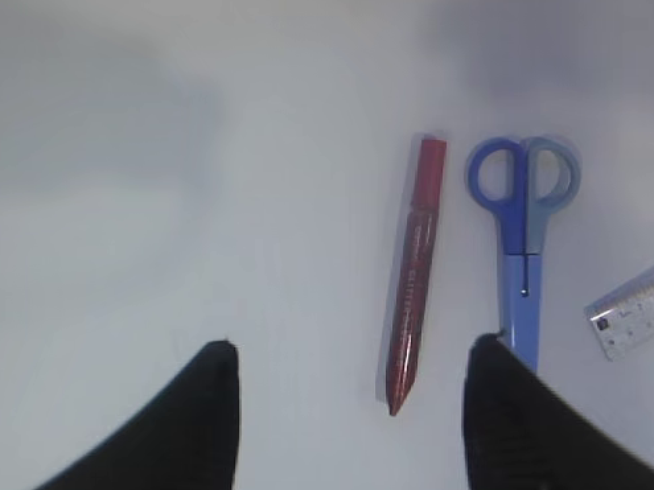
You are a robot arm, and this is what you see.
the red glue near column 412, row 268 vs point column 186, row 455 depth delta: 0.21 meters
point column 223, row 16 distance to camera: 0.30 meters
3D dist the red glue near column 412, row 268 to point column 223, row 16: 0.15 meters
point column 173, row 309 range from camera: 0.31 meters
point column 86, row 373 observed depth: 0.30 meters
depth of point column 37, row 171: 0.30 meters
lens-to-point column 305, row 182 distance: 0.31 meters
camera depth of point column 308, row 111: 0.30 meters
